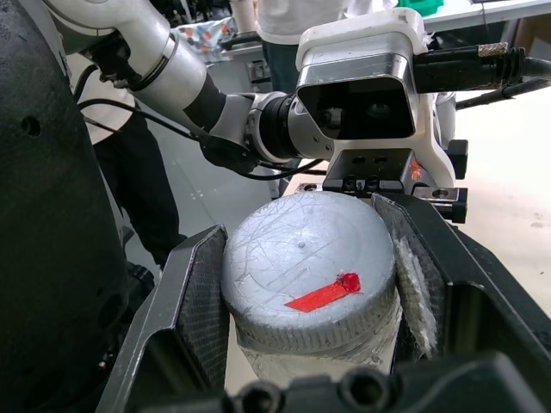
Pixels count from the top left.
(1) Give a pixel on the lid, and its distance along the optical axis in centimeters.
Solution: (306, 275), 7.9 cm
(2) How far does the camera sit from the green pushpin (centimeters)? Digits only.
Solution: not in view
